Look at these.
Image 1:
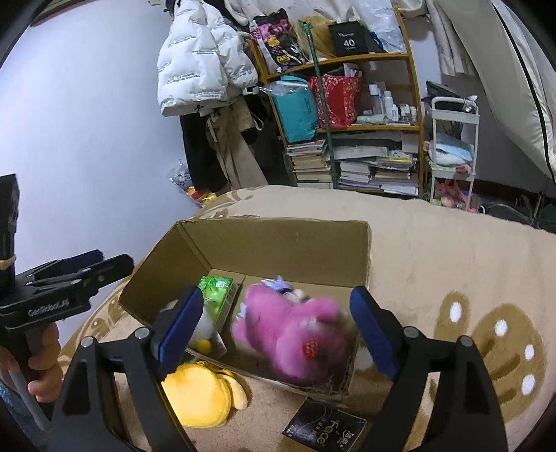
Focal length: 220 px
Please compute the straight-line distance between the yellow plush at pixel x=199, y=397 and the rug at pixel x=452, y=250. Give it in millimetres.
372 mm
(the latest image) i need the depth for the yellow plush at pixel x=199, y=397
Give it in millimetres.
150 mm
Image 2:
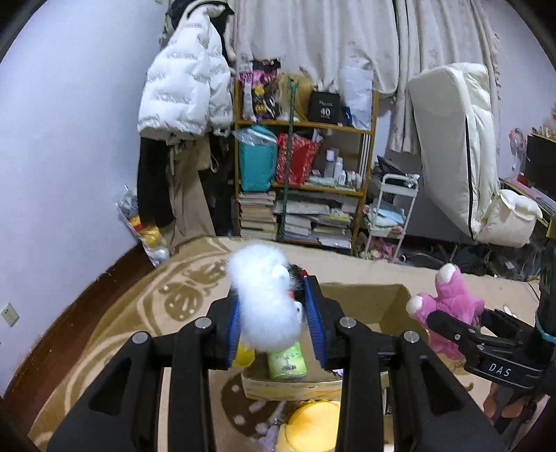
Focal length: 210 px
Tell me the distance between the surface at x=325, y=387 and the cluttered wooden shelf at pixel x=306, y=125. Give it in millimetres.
1009 mm
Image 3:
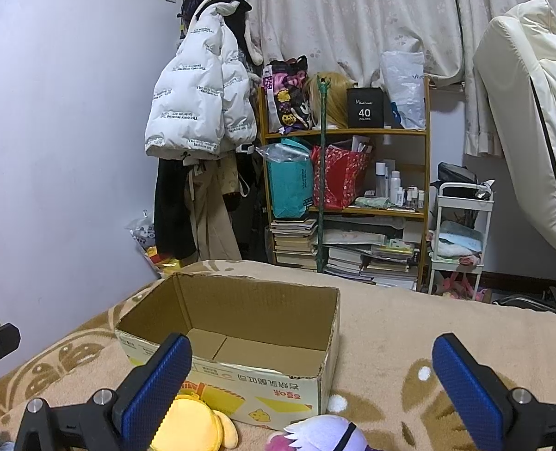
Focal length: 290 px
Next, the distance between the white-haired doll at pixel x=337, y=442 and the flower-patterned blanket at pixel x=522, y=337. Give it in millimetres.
375 mm
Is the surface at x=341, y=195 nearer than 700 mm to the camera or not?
No
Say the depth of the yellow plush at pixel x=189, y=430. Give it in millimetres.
225 mm
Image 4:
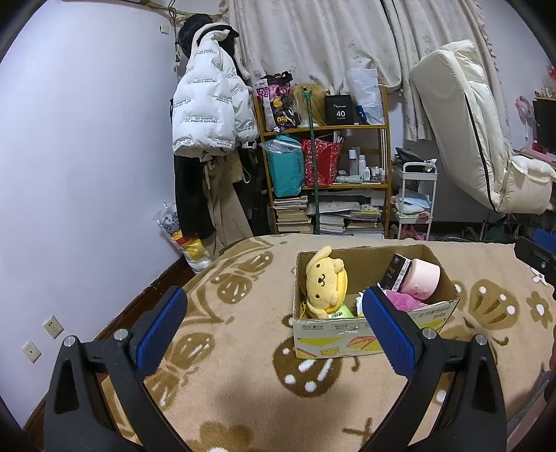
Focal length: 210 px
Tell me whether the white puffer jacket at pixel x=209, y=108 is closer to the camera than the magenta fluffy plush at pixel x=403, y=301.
No
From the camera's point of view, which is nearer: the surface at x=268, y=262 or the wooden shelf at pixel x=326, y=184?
The surface at x=268, y=262
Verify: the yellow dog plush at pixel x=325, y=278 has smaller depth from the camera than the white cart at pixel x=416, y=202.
Yes
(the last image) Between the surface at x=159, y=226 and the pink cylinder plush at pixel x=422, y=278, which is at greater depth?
The surface at x=159, y=226
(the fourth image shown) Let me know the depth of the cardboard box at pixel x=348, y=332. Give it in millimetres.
236 mm
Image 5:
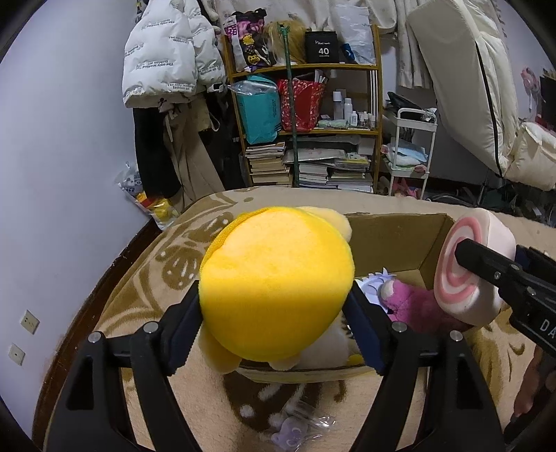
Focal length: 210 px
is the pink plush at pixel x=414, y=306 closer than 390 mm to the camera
Yes
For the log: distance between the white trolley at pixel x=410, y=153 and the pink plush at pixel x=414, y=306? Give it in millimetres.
889 mm
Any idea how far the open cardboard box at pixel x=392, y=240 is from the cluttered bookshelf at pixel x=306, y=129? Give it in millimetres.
835 mm
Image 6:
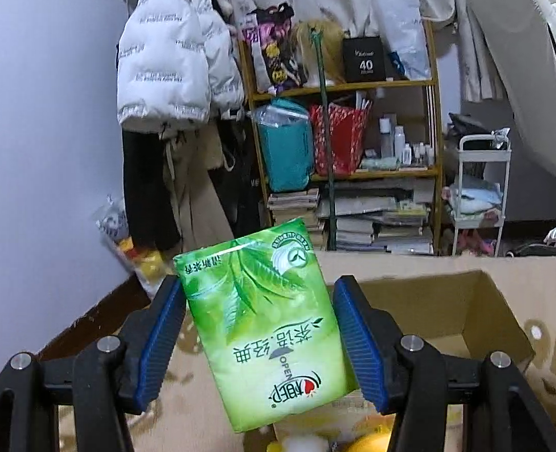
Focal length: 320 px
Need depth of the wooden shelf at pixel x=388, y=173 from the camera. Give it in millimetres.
1092 mm
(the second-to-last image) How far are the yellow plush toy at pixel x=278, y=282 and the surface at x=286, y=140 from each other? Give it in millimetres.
1020 mm
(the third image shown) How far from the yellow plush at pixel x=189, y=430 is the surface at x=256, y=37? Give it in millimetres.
1520 mm
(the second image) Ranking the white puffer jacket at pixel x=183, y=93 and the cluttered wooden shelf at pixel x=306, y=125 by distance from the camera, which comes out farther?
The cluttered wooden shelf
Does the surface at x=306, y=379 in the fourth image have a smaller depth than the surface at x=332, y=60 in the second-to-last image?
Yes
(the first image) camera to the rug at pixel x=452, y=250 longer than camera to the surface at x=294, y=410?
Yes
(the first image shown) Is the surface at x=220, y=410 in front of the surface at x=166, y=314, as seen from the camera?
No
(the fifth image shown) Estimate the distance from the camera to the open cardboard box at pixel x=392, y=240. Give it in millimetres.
229 mm
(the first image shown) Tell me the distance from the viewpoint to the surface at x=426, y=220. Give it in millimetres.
308 mm
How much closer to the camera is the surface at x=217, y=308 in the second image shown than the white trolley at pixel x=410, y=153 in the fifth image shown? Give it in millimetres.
698 mm
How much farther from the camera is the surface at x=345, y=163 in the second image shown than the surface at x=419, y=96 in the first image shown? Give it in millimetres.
611 mm
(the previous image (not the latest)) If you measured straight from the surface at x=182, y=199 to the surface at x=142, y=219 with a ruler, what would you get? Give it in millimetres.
311 mm
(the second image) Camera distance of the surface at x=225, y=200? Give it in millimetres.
1195 mm
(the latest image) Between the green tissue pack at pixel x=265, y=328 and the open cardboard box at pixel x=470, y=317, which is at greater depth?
The open cardboard box
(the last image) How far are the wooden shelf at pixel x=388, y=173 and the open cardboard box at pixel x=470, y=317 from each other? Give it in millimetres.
828 mm
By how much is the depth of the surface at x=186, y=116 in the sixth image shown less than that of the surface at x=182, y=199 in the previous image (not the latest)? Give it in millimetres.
209 mm
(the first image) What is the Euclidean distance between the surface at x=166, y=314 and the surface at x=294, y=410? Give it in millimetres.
179 mm
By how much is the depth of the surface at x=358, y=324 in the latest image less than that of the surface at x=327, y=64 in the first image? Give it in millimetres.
619 mm
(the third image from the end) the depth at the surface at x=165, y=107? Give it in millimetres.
1092 mm
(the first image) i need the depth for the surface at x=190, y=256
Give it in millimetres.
298 mm
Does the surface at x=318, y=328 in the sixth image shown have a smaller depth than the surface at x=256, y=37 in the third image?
Yes
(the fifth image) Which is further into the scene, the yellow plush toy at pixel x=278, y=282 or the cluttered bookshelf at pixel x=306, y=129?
The cluttered bookshelf
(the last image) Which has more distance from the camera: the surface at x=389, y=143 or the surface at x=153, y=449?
The surface at x=389, y=143
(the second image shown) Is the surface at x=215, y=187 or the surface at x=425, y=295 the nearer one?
The surface at x=425, y=295
